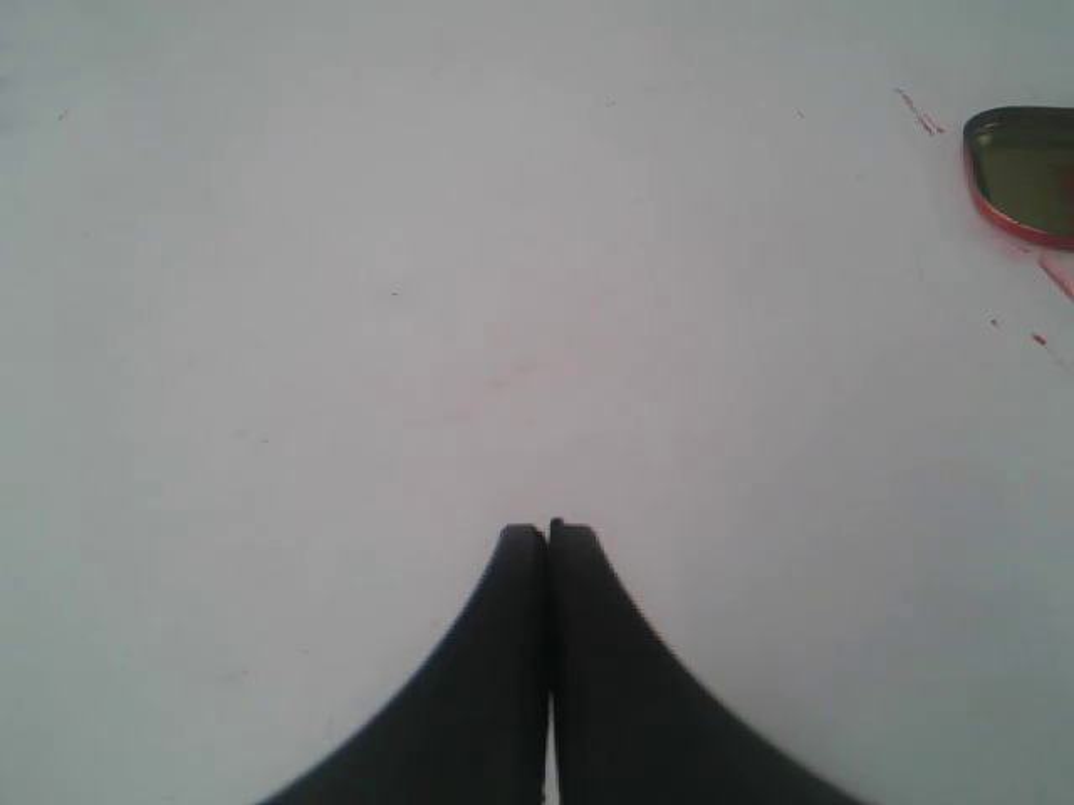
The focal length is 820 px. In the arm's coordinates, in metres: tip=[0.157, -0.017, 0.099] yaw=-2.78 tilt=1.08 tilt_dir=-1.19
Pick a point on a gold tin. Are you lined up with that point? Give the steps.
Gold tin: pixel (1024, 165)
Spot straight below the gripper: below the image
Offset right in the image ≈ 0.211 m
Offset up in the image ≈ 0.255 m
Image right, in the arm's axes = (cos(yaw), sin(yaw)) = (cos(-2.78), sin(-2.78)) = (-0.935, -0.354)
Image up, in the arm's axes = (-sin(yaw), cos(yaw)) = (0.354, -0.935)
Move = offset right · image right + offset up · image up = 0.211 · (-0.935, -0.354) + 0.255 · (0.354, -0.935) = (-0.107, -0.313) m
Goal = tip + move = (0.157, -0.017) + (-0.107, -0.313) = (0.050, -0.330) m
Length of the move = √((-0.107)² + (-0.313)²) = 0.331 m
Lined up (within 0.02 m)? 0.331 ≥ 0.02, so no
